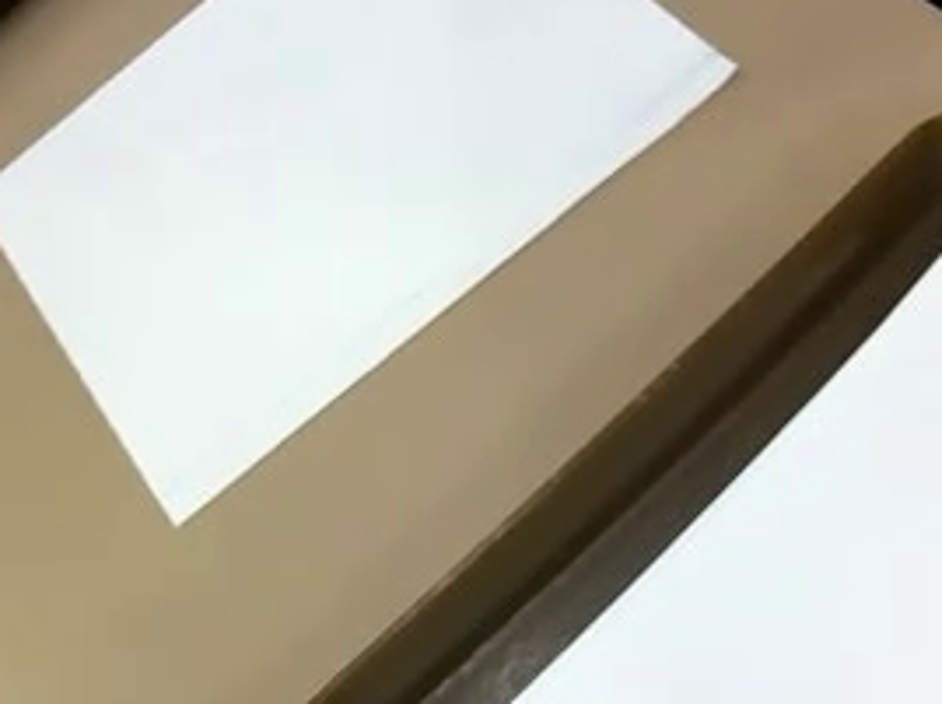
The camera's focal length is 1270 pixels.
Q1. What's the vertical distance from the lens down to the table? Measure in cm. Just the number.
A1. 42.8

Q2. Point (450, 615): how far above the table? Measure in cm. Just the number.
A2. 1.9

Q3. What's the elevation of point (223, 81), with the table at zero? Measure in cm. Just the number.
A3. 0.0

